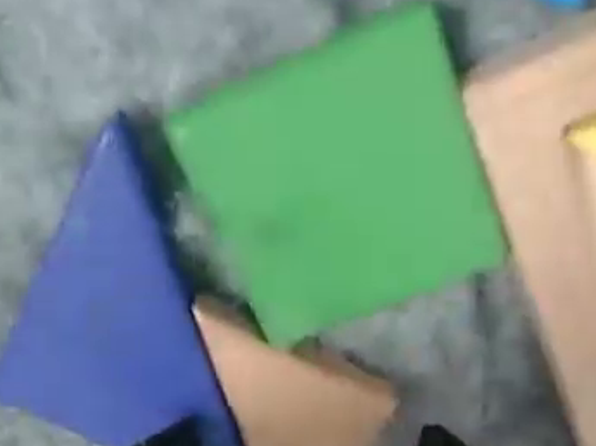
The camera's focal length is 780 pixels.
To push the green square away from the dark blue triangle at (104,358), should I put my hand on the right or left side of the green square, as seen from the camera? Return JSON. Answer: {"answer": "left"}
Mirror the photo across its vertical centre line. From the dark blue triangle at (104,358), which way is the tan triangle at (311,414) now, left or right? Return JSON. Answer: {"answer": "left"}
